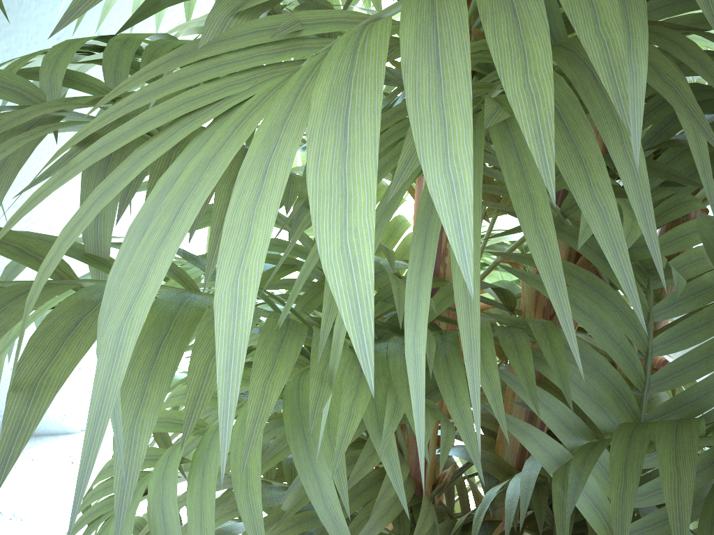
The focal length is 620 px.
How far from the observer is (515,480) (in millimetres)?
330

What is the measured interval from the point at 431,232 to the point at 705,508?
0.74ft

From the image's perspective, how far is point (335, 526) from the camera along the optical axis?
24 centimetres

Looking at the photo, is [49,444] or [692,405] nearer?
[692,405]

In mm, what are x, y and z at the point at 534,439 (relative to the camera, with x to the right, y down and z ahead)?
(86, 83, 299)

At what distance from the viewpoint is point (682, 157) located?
1.14ft

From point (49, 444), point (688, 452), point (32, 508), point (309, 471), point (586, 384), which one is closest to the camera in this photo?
point (688, 452)

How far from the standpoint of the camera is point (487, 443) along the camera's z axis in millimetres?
422

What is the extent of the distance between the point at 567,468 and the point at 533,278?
0.09 m

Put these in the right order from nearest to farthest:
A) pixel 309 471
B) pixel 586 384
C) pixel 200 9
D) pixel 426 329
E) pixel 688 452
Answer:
pixel 426 329 → pixel 688 452 → pixel 309 471 → pixel 586 384 → pixel 200 9

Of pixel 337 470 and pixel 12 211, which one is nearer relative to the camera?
pixel 337 470

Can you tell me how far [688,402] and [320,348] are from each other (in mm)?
209

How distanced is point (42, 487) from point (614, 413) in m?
1.87

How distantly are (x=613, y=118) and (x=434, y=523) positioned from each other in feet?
0.91

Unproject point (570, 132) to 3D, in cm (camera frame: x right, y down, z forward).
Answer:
(7, -4, 19)

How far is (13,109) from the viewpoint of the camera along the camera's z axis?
0.22 meters

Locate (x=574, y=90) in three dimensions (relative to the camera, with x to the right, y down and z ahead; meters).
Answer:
(0.12, -0.10, 0.35)

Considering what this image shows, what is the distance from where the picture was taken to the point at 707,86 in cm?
29

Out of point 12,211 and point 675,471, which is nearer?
point 675,471

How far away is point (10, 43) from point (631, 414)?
1.16m

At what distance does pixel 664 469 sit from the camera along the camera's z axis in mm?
219

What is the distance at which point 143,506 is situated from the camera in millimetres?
1755

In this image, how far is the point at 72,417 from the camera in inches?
80.3
